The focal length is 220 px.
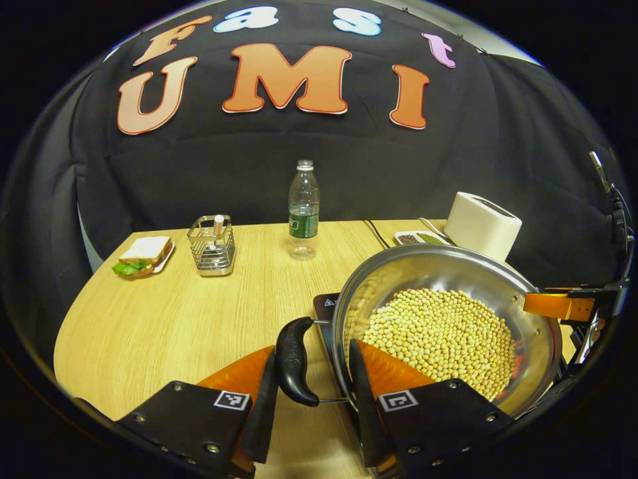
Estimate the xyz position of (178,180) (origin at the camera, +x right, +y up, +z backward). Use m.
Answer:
(-0.457, 0.222, -0.559)

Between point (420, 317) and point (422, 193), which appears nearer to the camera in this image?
point (420, 317)

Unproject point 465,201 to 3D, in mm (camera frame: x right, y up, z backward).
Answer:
(428, 126, -504)

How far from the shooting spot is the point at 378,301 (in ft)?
0.703

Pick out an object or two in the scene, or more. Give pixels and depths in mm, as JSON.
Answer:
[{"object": "pot", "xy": [446, 319], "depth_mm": 199}, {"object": "bench", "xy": [173, 319], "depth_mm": 267}]

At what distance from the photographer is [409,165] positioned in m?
0.687

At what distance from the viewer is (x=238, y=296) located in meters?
0.341

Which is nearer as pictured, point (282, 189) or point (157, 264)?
point (157, 264)

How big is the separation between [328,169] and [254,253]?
0.383 meters

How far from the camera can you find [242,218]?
2.248 ft

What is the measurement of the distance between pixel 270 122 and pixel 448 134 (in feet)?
2.217

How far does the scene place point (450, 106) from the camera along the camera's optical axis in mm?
562

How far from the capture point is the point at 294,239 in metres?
0.451

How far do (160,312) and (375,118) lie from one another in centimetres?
80.7

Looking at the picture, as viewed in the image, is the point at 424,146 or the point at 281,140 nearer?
the point at 281,140

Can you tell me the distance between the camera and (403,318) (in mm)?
204

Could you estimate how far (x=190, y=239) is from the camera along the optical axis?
1.122 feet

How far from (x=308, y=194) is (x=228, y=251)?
0.209 m
